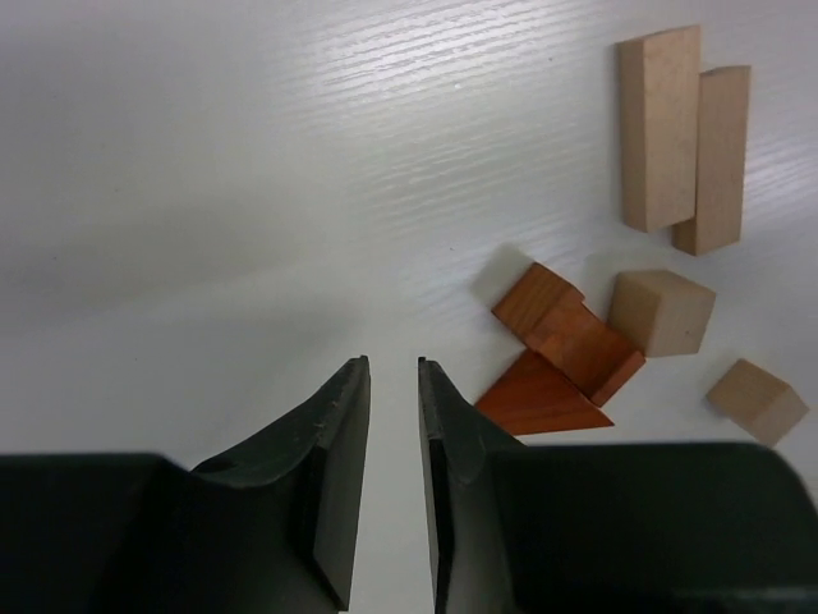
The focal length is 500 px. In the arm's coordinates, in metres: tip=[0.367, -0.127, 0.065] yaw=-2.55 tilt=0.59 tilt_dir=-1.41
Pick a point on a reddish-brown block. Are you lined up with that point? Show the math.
Reddish-brown block: pixel (532, 399)
Spot straight below the gripper: (357, 306)
Error right in the image ≈ 0.072 m
Error up in the image ≈ -0.045 m
Image right, in the arm's axes = (cos(yaw), sin(yaw)) = (cos(-2.55), sin(-2.55)) = (-0.830, -0.558)
Image up, in the arm's axes = (-sin(yaw), cos(yaw)) = (0.558, -0.830)
Move = error right × image right + error up × image up = 0.072 × (-0.830, -0.558) + (-0.045) × (0.558, -0.830) = (-0.085, -0.003) m
New position = tip + move = (0.367, -0.127) + (-0.085, -0.003) = (0.282, -0.130) m
Distance to move = √((-0.085)² + (-0.003)²) = 0.085 m
Lined up (within 0.02 m)? 0.085 ≥ 0.02, so no
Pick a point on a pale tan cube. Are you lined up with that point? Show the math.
Pale tan cube: pixel (660, 310)
Spot straight below the gripper: (357, 306)
Error right in the image ≈ 0.123 m
Error up in the image ≈ -0.005 m
Image right, in the arm's axes = (cos(yaw), sin(yaw)) = (cos(-2.55), sin(-2.55)) = (-0.830, -0.558)
Image up, in the arm's axes = (-sin(yaw), cos(yaw)) = (0.558, -0.830)
Move = error right × image right + error up × image up = 0.123 × (-0.830, -0.558) + (-0.005) × (0.558, -0.830) = (-0.105, -0.064) m
New position = tip + move = (0.367, -0.127) + (-0.105, -0.064) = (0.262, -0.191) m
Distance to move = √((-0.105)² + (-0.064)²) = 0.123 m
Lined up (within 0.02 m)? 0.123 ≥ 0.02, so no
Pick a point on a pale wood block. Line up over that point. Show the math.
Pale wood block: pixel (660, 64)
Spot straight below the gripper: (357, 306)
Error right in the image ≈ 0.113 m
Error up in the image ≈ 0.090 m
Image right, in the arm's axes = (cos(yaw), sin(yaw)) = (cos(-2.55), sin(-2.55)) = (-0.830, -0.558)
Image up, in the arm's axes = (-sin(yaw), cos(yaw)) = (0.558, -0.830)
Move = error right × image right + error up × image up = 0.113 × (-0.830, -0.558) + 0.090 × (0.558, -0.830) = (-0.044, -0.138) m
New position = tip + move = (0.367, -0.127) + (-0.044, -0.138) = (0.323, -0.265) m
Distance to move = √((-0.044)² + (-0.138)²) = 0.145 m
Lined up before the move (within 0.02 m)? 0.145 ≥ 0.02, so no
